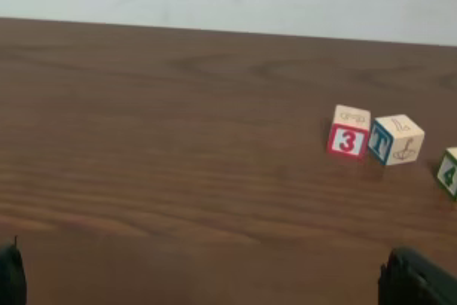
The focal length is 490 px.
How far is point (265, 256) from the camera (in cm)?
31.0
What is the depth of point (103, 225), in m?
0.326
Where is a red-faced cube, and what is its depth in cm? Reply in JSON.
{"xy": [352, 119], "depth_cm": 40.2}
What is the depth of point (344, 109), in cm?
41.4
